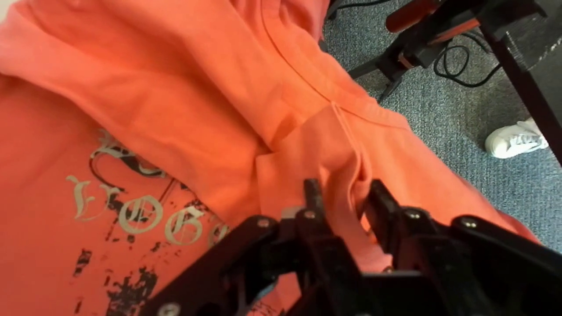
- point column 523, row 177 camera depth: 118.4 cm
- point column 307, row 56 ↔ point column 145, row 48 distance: 9.9 cm
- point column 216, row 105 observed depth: 20.4 cm
